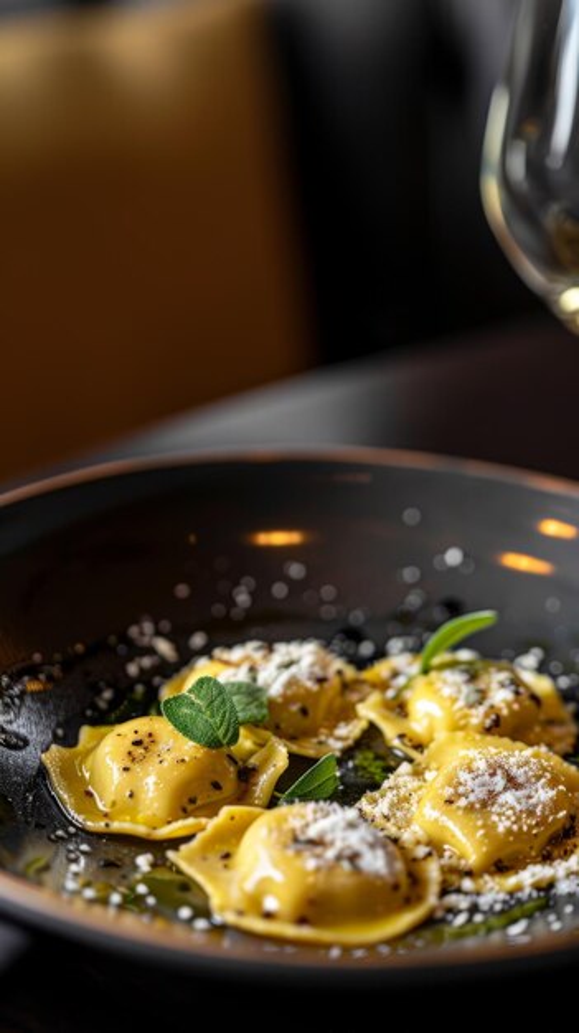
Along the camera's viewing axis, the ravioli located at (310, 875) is 486 mm out.
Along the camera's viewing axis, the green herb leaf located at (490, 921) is 484 mm out.
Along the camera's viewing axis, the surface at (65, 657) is 598 mm out.
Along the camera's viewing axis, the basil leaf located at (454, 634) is 595 mm out.
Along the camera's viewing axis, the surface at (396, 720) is 576 mm out.
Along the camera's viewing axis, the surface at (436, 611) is 644 mm out.
